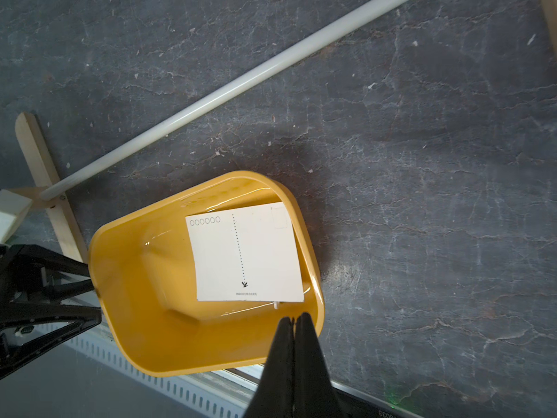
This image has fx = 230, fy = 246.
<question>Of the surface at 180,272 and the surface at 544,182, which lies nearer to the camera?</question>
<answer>the surface at 544,182</answer>
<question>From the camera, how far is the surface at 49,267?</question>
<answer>26.7cm</answer>
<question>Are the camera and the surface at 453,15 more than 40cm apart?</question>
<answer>no</answer>
